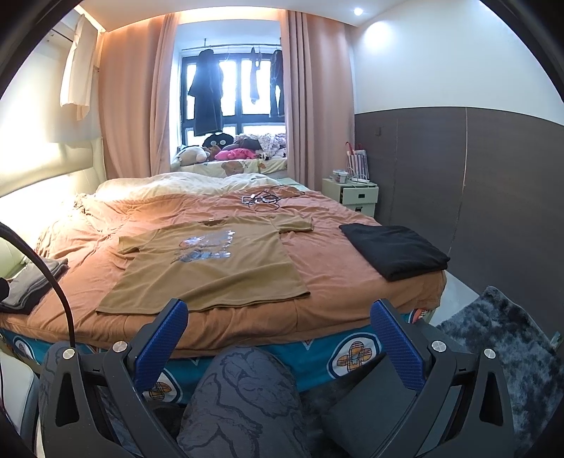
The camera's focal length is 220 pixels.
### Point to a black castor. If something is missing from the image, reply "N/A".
N/A

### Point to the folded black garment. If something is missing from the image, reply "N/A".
x=395, y=250

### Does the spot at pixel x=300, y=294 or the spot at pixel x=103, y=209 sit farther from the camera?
spot at pixel x=103, y=209

